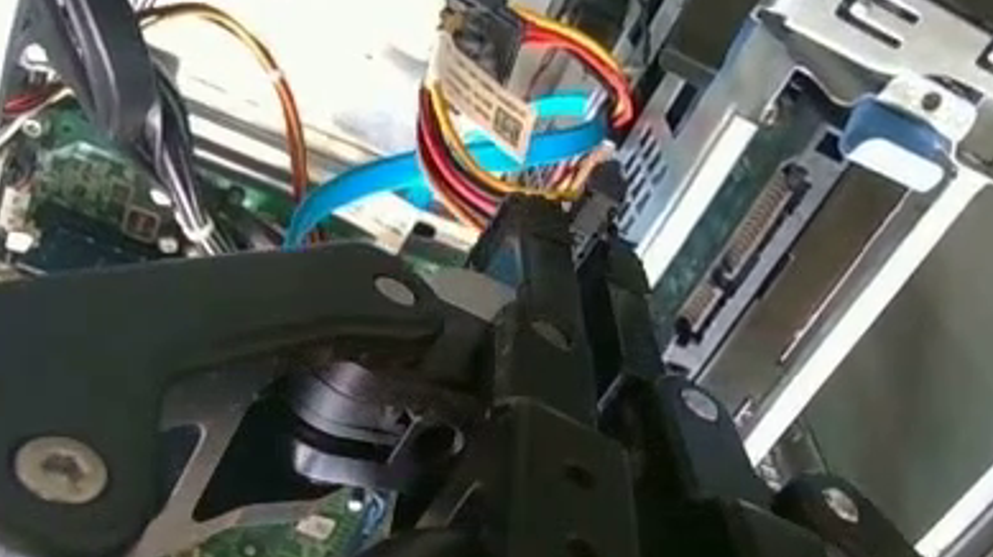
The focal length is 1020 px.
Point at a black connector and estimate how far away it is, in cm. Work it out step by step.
Pixel: (486, 29)
Edge pixels: (461, 50), (506, 5)
Apparent size = √((506 − 461)² + (50 − 5)²) = 64 px
Actual size ≈ 1.2 cm
Distance from the camera = focal length × actual size / apparent size = 1020 × 1.2 / 64 = 19.1 cm
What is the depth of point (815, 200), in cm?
18.0
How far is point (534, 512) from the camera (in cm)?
8.3
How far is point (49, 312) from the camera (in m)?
0.083
